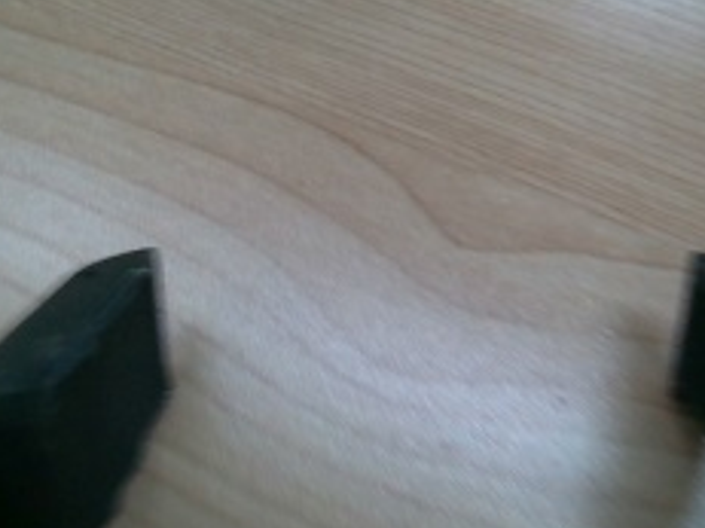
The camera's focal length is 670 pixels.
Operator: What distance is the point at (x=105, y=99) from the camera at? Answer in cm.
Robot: 12.8 cm
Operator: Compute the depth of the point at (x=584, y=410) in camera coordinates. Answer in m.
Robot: 0.103 m
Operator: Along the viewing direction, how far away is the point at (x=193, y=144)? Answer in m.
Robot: 0.123 m
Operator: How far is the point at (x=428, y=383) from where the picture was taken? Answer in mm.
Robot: 105 mm
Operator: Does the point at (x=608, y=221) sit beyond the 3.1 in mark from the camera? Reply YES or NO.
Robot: YES
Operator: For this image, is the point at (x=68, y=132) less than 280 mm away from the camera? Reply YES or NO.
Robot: YES
